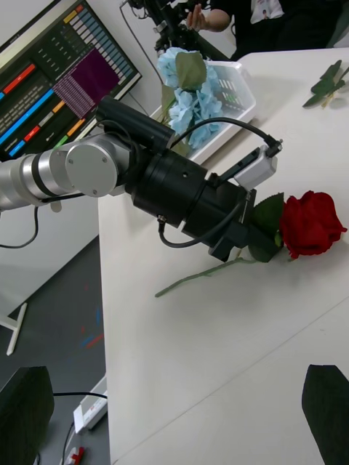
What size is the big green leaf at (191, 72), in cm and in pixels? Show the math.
Actual size ≈ 8.3 cm
Opposite edges: (190, 53), (192, 90)
Size in the image = √((192 − 190)² + (90 − 53)²) = 37 px
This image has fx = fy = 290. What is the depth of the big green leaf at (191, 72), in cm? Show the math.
Depth = focal length × actual size / size in the image = 290 × 8.3 / 37 = 65.1 cm
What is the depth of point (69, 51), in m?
1.745
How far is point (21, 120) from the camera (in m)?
1.681
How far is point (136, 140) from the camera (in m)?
0.348
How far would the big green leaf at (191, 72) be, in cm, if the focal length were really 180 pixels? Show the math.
Depth = focal length × actual size / size in the image = 180 × 8.3 / 37 = 40.4 cm
